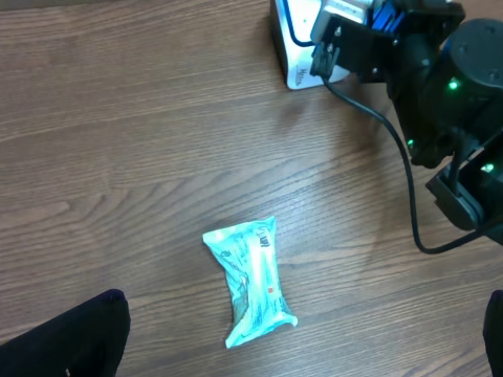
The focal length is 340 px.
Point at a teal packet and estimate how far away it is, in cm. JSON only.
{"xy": [242, 244], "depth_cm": 37.8}
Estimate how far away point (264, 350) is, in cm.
38.8
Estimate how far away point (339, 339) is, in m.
0.402
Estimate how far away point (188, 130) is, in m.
0.425
